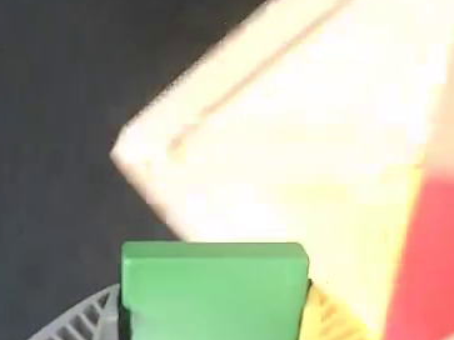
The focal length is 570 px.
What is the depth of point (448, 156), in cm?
15.1
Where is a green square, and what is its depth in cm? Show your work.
Pixel: (215, 308)
Opposite edges: (130, 324), (298, 324)
Size in the image = 298 - 130 = 168 px
Real size ≈ 3.5 cm
Depth = focal length · real size / size in the image = 570 · 3.5 / 168 = 11.9 cm
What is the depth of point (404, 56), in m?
0.144
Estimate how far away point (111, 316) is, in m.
0.111
